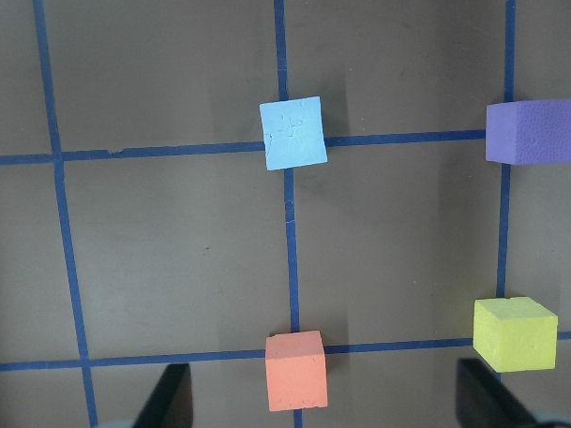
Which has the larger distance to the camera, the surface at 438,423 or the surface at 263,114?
surface at 438,423

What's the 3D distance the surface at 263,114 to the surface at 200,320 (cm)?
24.9

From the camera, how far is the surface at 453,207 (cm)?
47.9

